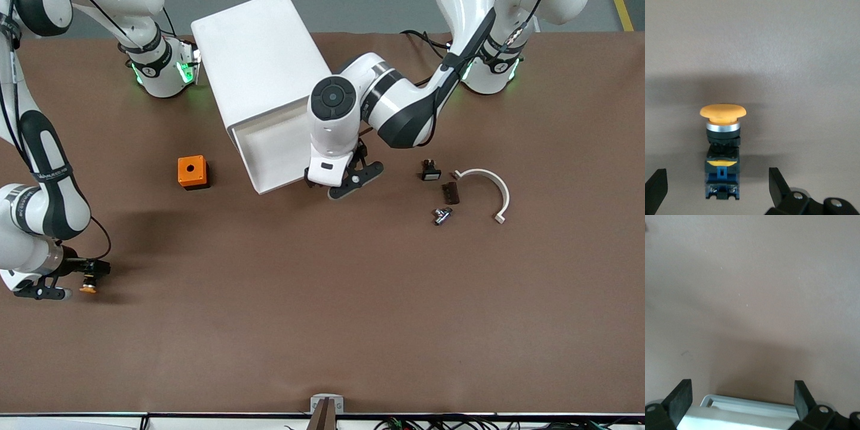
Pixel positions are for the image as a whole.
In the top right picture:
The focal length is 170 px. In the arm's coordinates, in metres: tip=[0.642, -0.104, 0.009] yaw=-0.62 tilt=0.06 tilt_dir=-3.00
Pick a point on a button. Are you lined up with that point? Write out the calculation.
Button: at (721, 148)
Where the gripper would land: (718, 171)
Gap right in the image ~ 0.005 m
Gap up in the image ~ 0.027 m
Image right, in the arm's axes = (cos(yaw), sin(yaw)) = (cos(-0.62), sin(-0.62)) = (0.814, -0.581)
Image up, in the arm's axes = (-sin(yaw), cos(yaw)) = (0.581, 0.814)
Move = gap right * image right + gap up * image up = 0.005 * (0.814, -0.581) + 0.027 * (0.581, 0.814) = (0.020, 0.019) m
Target = tip + move = (0.642, -0.104) + (0.020, 0.019) = (0.662, -0.085) m
Distance to move = sqrt(0.020**2 + 0.019**2) = 0.028 m
Lined up (within 0.02 m)? 0.028 >= 0.02, so no
